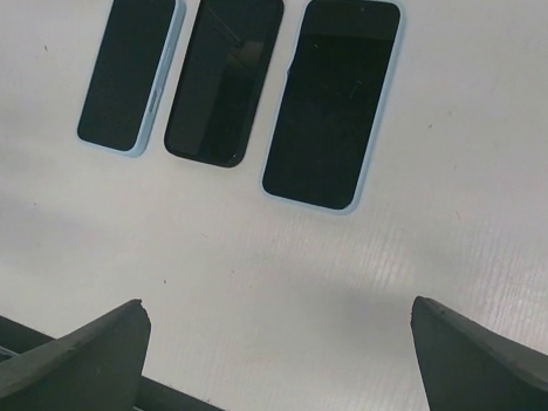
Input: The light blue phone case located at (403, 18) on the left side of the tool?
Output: No
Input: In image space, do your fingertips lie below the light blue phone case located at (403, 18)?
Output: Yes.
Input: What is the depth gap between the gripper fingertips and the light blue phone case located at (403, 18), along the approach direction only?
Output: Estimated 29 cm.
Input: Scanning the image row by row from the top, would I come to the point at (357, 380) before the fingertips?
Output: No.
